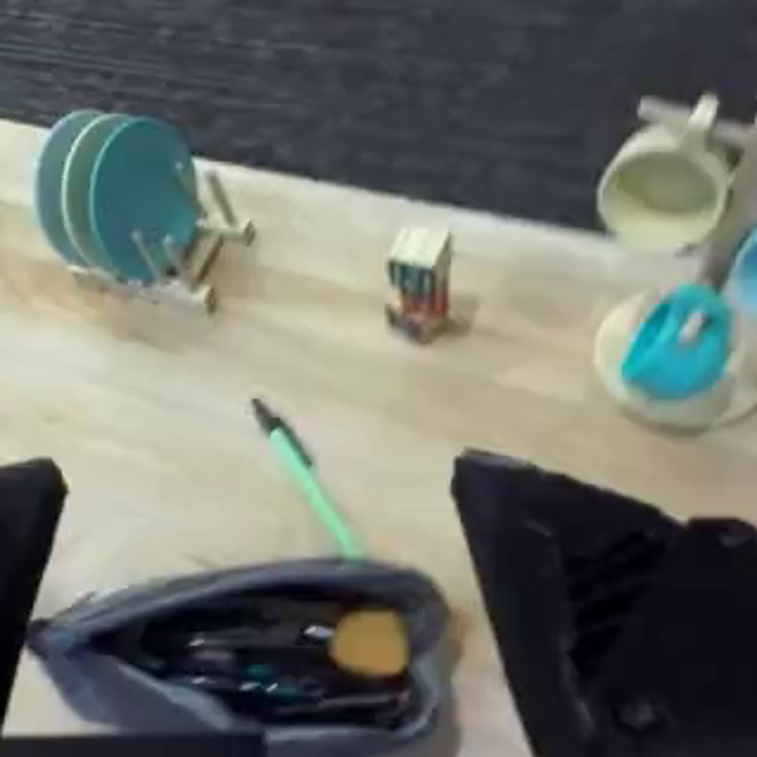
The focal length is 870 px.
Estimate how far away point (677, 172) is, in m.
0.407
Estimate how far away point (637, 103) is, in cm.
175.2
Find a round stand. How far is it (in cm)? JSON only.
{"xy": [694, 414], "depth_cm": 50.8}
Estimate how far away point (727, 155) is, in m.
0.406
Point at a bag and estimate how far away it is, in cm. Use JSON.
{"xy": [117, 696], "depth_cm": 45.5}
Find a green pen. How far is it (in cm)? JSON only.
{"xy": [285, 447], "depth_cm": 56.5}
